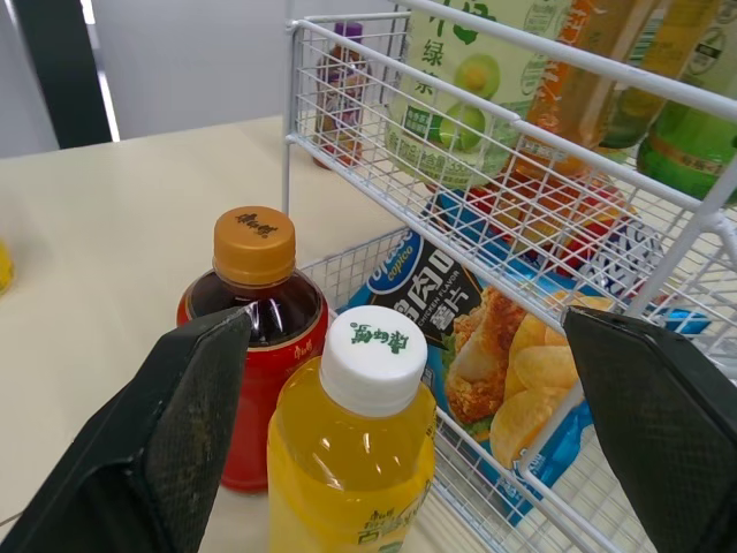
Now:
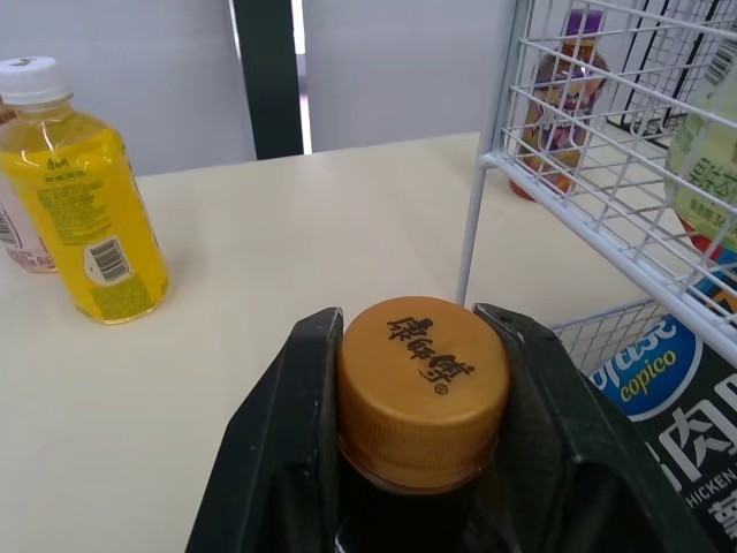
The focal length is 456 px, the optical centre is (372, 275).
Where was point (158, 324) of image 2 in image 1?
[15, 303]
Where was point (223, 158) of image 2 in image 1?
[16, 147]
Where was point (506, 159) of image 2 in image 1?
[301, 138]
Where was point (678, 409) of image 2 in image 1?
[415, 276]
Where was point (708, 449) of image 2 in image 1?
[428, 291]
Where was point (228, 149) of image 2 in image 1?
[23, 137]
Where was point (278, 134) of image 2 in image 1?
[80, 118]
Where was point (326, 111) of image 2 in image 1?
[129, 96]
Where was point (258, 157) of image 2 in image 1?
[61, 146]
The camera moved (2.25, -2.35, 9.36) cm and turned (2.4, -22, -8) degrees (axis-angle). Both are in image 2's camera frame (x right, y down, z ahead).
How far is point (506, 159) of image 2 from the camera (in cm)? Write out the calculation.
Same point in image 1: (301, 138)
Lens distortion: small
Corrected for the turn = (301, 138) rotated by (-2.4, 22, 8) degrees = (497, 160)
Shift in x = 497 − 506 = -9 px, too small to triangulate
Estimated depth ≈ 15.8 cm
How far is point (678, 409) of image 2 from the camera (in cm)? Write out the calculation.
Same point in image 1: (415, 276)
Lens distortion: small
Corrected for the turn = (415, 276) rotated by (-2.4, 22, 8) degrees = (606, 317)
Shift in y = 317 − 409 = -92 px
Pixels from centre = 317 − 275 = 42 px
Depth = (focal length × move down − pixels from centre × move ahead) ÷ shift = (456 × (-2.35) − 42 × 9.36) ÷ (-92) = (-1071.6 − 393.12) ÷ (-92) = -1464.72 ÷ (-92) = 15.9 cm
